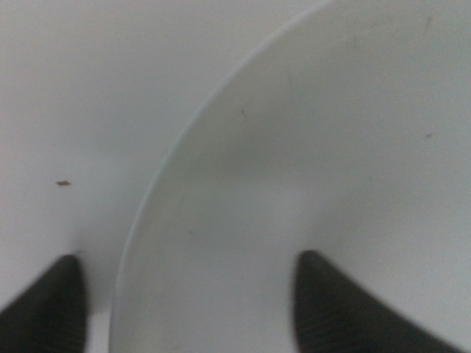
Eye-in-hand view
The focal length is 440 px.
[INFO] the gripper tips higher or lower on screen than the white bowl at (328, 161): Lower.
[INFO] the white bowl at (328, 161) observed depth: 5.3 in.
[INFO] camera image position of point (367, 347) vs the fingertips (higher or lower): Lower.
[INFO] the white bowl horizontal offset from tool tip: Right 1.7 in.
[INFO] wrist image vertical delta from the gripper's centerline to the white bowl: Up 1.1 in.
